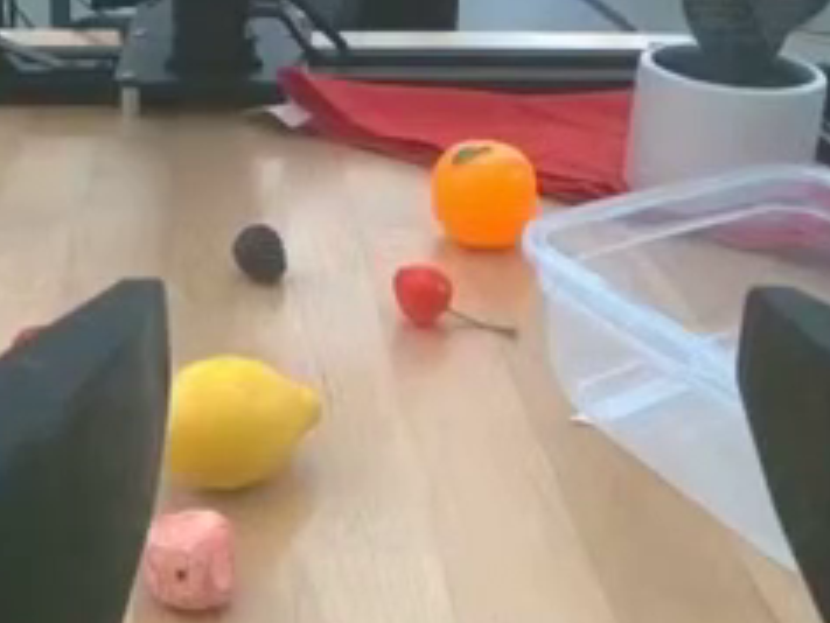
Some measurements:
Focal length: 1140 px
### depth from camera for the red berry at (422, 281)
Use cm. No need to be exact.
49 centimetres.

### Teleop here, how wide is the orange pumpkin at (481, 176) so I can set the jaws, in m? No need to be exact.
0.05 metres.

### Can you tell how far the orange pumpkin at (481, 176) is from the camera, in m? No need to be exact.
0.55 metres.

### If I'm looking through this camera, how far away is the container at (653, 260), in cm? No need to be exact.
46 centimetres.

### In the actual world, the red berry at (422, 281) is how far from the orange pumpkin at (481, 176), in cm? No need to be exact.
8 centimetres.

